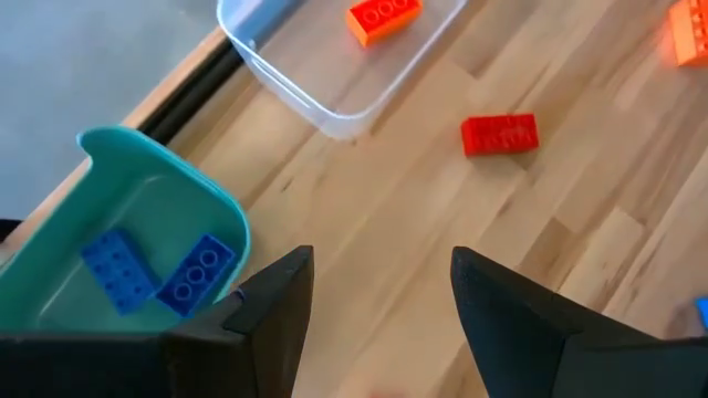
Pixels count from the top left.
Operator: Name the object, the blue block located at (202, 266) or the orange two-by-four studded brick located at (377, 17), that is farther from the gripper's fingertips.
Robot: orange two-by-four studded brick
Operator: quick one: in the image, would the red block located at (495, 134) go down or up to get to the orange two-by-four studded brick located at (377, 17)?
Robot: up
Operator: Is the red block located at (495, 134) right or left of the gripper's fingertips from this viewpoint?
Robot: right
